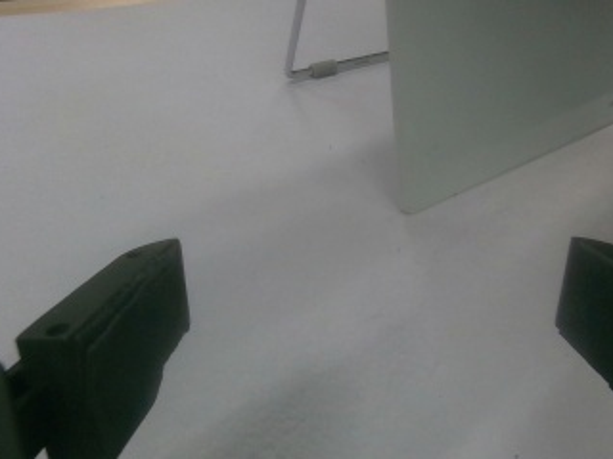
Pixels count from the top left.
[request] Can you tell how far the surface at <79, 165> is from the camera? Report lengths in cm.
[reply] Roughly 22.1 cm
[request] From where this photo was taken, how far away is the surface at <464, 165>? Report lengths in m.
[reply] Roughly 0.210 m
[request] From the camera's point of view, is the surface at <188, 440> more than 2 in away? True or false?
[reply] True
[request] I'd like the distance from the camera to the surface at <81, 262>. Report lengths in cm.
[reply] Roughly 17.6 cm
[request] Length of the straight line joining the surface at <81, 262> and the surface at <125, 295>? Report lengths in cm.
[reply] Roughly 12.0 cm
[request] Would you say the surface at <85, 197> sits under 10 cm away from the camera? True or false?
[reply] False
